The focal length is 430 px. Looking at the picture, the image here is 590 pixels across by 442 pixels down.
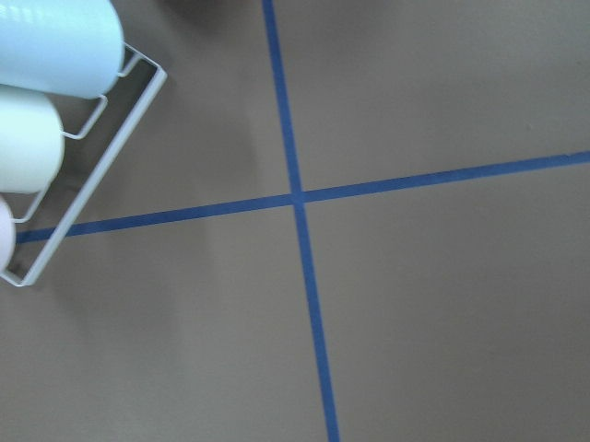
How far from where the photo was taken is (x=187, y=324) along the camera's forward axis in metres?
0.377

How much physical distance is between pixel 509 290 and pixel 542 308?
31 mm

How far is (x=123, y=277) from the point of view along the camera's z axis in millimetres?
383

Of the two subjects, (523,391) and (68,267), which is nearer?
(523,391)

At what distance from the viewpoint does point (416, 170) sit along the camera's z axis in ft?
1.222

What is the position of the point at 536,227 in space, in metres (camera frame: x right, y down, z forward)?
(0.205, 0.004, 0.364)

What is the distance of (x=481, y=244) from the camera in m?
0.366

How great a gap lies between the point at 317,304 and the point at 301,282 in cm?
2.3

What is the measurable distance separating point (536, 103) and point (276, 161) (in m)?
0.231

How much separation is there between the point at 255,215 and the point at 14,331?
0.244 metres

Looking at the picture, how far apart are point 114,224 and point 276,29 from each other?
0.747 feet

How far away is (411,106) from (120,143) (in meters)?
0.260

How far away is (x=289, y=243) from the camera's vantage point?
37.6cm

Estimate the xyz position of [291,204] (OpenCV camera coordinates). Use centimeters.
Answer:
(-0.3, -1.6, 37.8)

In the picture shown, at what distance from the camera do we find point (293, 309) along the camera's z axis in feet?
1.222

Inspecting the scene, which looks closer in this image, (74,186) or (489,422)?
(489,422)

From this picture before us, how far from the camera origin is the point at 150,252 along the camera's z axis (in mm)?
383

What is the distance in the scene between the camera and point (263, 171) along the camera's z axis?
1.249 feet

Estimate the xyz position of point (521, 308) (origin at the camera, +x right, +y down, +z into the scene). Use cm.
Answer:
(19.1, 7.1, 36.1)

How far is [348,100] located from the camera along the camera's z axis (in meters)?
0.379
